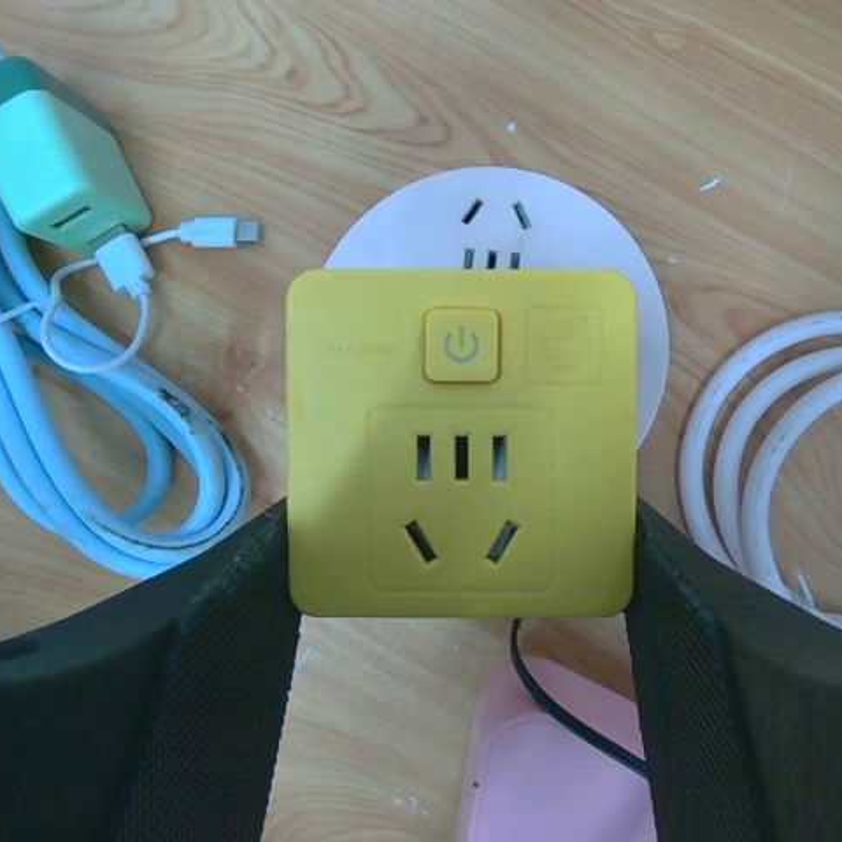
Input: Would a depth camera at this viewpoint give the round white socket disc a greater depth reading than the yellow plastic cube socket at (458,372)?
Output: yes
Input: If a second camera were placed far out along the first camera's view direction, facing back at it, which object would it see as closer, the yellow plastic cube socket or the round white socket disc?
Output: the round white socket disc
